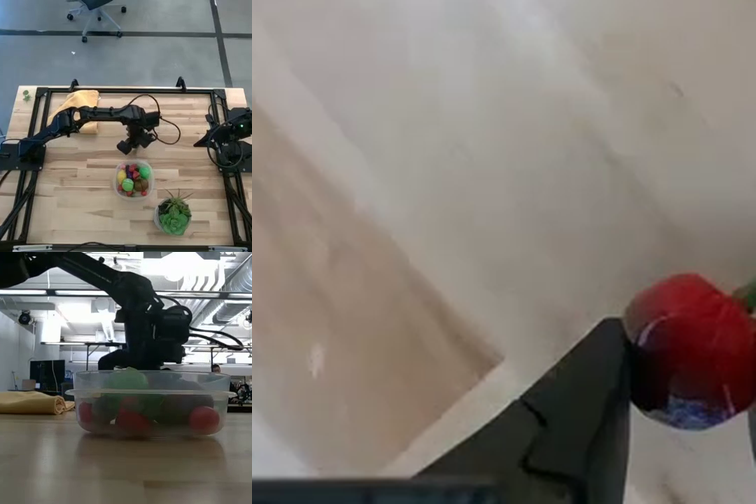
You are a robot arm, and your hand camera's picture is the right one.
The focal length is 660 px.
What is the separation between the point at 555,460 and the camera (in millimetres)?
62

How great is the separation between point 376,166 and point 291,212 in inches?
0.61

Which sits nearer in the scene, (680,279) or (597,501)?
(597,501)

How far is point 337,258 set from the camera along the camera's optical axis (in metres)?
0.114

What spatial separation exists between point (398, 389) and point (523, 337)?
0.075ft

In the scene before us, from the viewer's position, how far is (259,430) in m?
0.119

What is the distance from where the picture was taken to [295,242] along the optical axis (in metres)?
0.114

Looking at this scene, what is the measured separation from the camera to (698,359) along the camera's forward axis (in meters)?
0.087

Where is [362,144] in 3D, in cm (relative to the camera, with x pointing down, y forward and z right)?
(-1.7, 11.0, -2.2)

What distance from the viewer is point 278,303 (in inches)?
4.56

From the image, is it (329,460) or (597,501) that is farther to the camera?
(329,460)

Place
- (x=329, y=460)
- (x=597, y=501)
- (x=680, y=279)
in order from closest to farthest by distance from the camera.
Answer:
(x=597, y=501), (x=680, y=279), (x=329, y=460)

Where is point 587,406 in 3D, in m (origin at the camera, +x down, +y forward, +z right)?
(0.017, 0.073, 0.010)

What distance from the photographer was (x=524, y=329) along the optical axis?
0.368ft

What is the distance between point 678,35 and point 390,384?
2.96 inches

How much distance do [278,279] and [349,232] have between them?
1.4 centimetres

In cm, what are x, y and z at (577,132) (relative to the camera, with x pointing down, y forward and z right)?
(-2.0, 10.6, 1.2)

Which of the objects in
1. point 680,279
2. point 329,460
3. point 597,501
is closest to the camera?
point 597,501

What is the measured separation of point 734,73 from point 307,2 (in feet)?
0.224

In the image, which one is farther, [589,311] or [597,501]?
[589,311]

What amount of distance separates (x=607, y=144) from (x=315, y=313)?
0.055 m

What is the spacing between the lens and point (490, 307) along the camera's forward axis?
112mm

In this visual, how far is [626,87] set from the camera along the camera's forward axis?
10.5 centimetres
